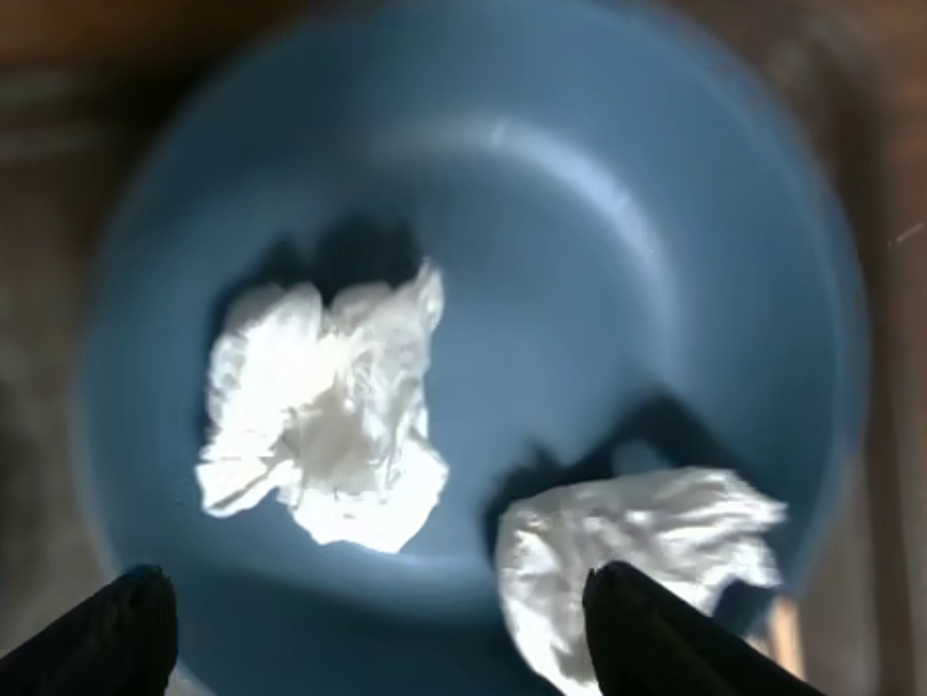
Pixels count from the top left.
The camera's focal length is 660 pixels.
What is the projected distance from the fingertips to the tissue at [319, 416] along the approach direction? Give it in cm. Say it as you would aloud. Eight centimetres.
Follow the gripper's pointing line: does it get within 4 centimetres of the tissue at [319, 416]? Yep.
